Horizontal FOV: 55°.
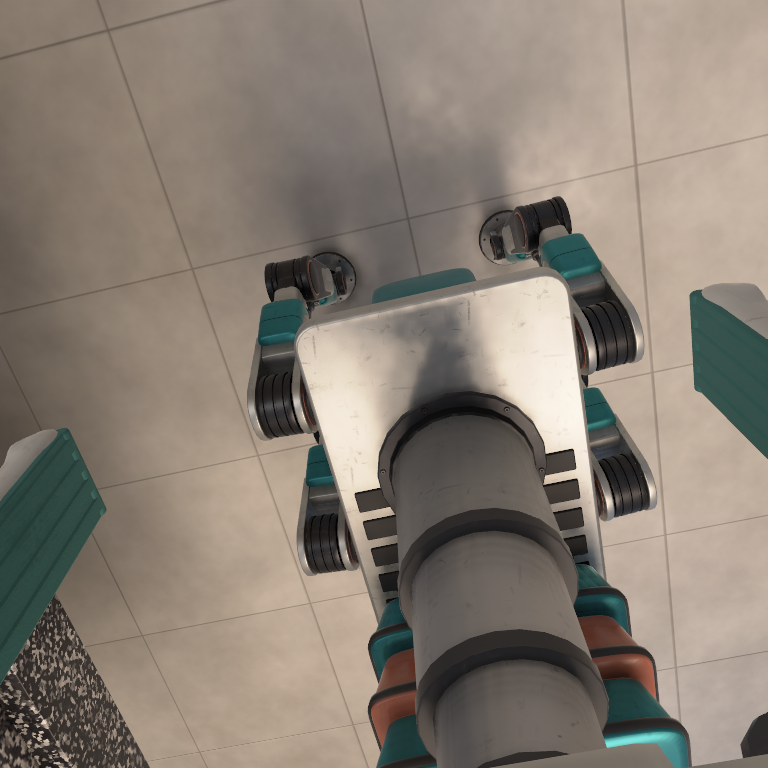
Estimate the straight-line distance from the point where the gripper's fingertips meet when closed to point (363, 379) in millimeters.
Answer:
639

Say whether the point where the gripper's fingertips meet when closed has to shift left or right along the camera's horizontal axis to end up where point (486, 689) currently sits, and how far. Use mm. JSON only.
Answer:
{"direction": "right", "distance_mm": 71}

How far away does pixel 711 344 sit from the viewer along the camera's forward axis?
153mm

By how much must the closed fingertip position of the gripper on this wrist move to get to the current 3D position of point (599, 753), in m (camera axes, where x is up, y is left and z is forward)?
(-0.024, -0.018, -0.116)

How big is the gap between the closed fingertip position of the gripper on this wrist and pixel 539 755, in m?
0.364

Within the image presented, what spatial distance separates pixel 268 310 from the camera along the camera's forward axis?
3.198ft

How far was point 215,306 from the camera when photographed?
4.444ft

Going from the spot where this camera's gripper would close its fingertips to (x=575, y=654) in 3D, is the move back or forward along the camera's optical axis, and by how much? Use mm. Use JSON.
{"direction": "forward", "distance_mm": 348}

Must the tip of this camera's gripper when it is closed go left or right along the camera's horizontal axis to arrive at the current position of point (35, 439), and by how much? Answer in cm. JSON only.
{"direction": "left", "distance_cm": 7.8}

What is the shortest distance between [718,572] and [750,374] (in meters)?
1.703

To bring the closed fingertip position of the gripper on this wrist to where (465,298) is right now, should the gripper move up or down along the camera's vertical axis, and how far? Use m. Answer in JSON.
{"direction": "up", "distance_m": 0.095}

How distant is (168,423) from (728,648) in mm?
1391

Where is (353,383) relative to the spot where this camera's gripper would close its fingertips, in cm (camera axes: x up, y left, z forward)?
(0.6, 3.3, 64.0)

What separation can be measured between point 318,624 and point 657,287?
1.037 m

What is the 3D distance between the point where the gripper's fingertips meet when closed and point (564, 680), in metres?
0.412

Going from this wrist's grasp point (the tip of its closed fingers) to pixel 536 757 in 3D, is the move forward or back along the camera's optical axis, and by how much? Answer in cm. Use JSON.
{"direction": "forward", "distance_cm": 27.2}

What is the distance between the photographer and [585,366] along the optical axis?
0.881 meters

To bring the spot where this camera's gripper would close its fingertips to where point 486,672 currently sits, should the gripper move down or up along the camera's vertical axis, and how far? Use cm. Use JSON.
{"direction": "down", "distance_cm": 19.6}

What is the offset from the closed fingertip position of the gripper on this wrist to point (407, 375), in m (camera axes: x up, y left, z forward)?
(0.014, -0.027, 0.637)

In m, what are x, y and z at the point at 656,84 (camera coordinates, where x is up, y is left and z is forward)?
(0.492, -0.448, 1.205)
